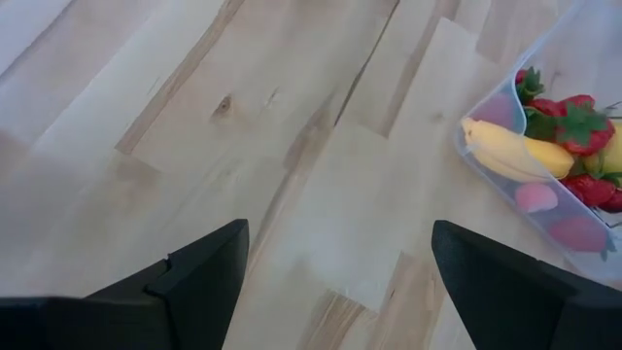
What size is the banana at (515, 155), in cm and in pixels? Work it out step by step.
Physical size ≈ 8.3 cm
Edge pixels: (465, 139), (567, 173)
Apparent size = √((567 - 465)² + (173 - 139)²) = 108 px
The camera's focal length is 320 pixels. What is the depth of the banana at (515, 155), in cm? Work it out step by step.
Distance = focal length · physical size / apparent size = 320 · 8.3 / 108 = 24.6 cm
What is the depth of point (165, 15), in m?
0.255
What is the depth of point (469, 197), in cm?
26.4
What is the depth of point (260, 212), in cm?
22.6
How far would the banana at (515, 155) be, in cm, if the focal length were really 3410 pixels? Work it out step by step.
Distance = focal length · physical size / apparent size = 3410 · 8.3 / 108 = 262.1 cm
